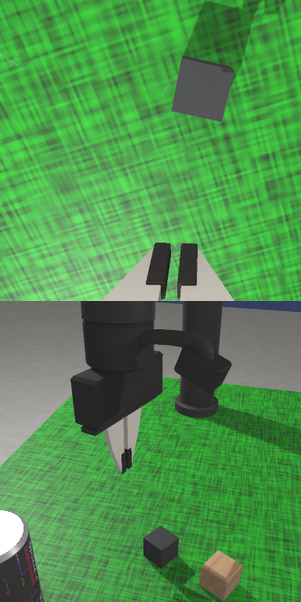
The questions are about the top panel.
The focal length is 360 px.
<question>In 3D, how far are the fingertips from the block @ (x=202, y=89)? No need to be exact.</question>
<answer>About 0.09 metres</answer>
